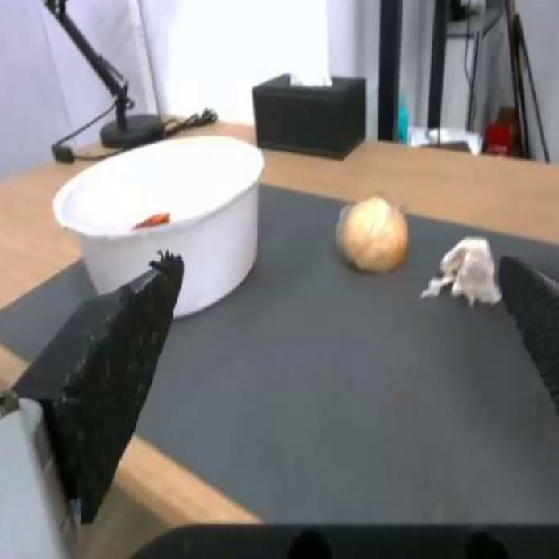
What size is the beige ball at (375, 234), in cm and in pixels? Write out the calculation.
Actual size ≈ 8.3 cm
Edges: (336, 234), (407, 234)
Apparent size = 407 - 336 = 71 px
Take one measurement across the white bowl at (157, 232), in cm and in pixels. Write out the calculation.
Actual size ≈ 18.0 cm
Edges: (83, 257), (257, 199)
Apparent size = √((257 - 83)² + (257 - 199)²) = 183 px
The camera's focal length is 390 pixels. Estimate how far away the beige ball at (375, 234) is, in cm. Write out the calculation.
Depth = focal length · actual size / apparent size = 390 · 8.3 / 71 = 45.6 cm
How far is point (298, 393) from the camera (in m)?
0.34
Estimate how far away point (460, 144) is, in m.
1.11
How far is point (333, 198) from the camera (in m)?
0.62
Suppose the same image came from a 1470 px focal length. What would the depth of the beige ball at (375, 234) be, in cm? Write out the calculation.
Depth = focal length · actual size / apparent size = 1470 · 8.3 / 71 = 171.8 cm
